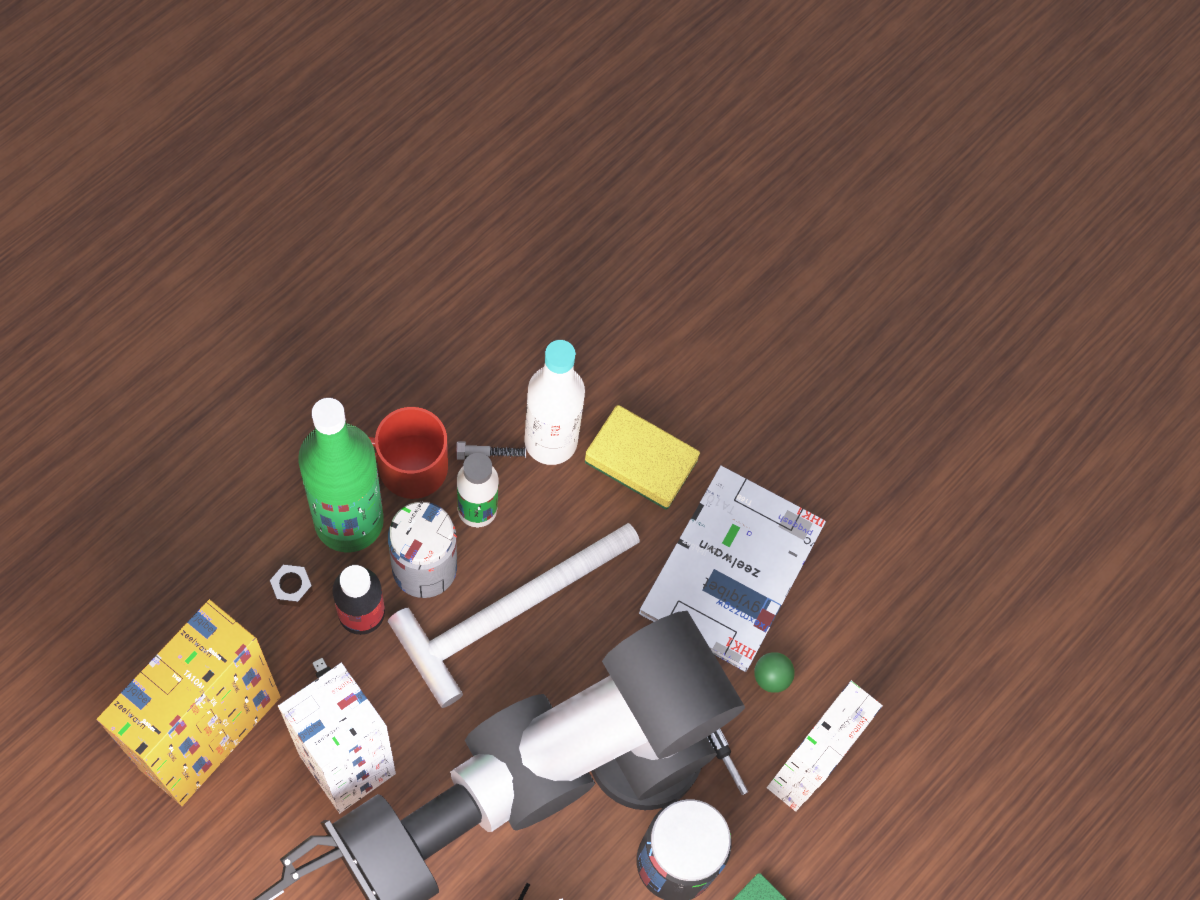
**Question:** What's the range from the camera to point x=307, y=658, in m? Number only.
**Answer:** 1.89

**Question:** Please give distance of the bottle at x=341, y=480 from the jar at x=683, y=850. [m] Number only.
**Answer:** 0.49

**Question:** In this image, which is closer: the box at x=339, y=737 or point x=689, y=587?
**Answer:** box at x=339, y=737

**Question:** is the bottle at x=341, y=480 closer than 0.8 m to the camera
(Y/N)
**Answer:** N

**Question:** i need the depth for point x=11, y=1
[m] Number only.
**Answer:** 2.17

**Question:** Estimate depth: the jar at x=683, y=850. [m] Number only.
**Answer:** 1.70

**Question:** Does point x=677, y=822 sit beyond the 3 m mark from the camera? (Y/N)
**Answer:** N

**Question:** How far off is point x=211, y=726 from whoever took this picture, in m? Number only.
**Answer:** 1.73

